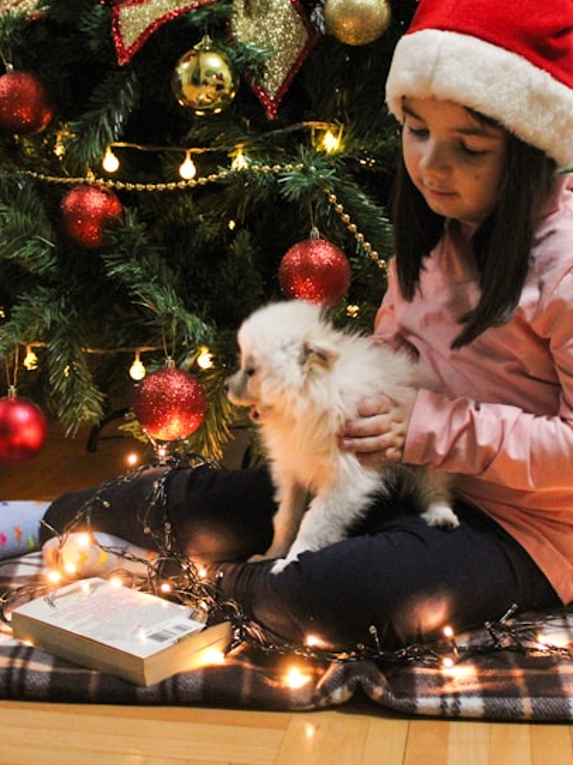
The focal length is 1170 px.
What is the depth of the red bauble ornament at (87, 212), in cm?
176.7
